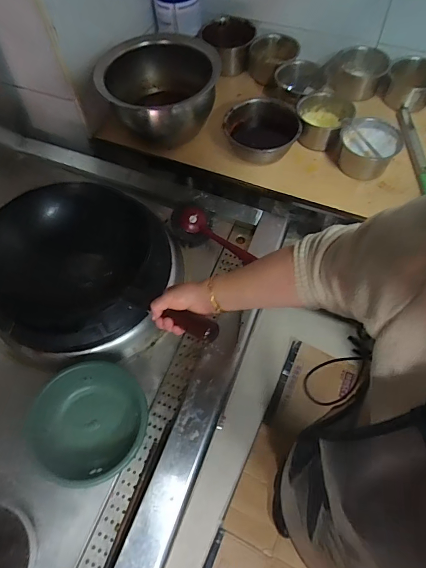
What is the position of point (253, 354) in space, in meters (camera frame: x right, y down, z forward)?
(0.159, 0.277, 1.450)

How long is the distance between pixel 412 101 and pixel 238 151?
1.466 ft

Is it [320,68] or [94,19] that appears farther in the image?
[94,19]

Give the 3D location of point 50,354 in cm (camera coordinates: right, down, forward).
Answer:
(-31.7, 13.7, 72.4)

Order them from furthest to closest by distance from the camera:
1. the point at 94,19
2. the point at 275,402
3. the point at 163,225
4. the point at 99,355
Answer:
the point at 275,402 → the point at 94,19 → the point at 163,225 → the point at 99,355

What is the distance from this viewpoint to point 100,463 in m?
0.662

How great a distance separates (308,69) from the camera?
963mm

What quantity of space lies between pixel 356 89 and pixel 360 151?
0.257 m

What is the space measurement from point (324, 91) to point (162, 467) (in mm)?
922

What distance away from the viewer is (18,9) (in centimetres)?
75.2

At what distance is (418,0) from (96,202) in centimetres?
84.7

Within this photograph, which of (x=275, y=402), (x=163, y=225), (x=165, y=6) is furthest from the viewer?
(x=275, y=402)

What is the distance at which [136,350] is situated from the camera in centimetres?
76.7

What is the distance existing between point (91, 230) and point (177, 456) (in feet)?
1.660

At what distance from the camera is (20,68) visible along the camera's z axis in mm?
877

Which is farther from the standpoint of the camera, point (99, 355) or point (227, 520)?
point (227, 520)

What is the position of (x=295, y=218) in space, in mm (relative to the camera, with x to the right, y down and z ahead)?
(195, -154, 876)

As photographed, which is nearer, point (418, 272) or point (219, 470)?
point (418, 272)

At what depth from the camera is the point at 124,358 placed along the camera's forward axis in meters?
0.759

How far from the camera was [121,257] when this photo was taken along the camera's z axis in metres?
0.844

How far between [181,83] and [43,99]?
1.163 ft

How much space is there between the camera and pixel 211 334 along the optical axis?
0.567 m

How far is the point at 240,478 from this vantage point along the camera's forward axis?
1242 mm
